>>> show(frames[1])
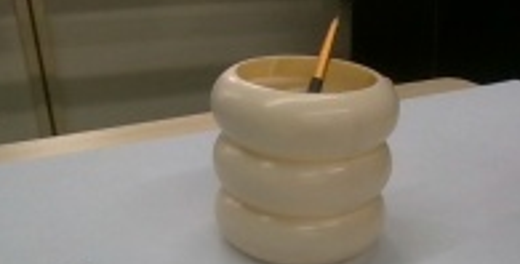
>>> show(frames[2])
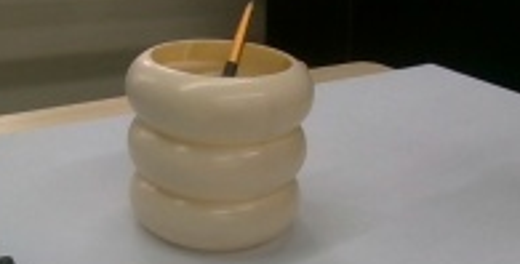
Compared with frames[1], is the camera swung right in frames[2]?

yes

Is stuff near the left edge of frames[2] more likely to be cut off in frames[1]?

no

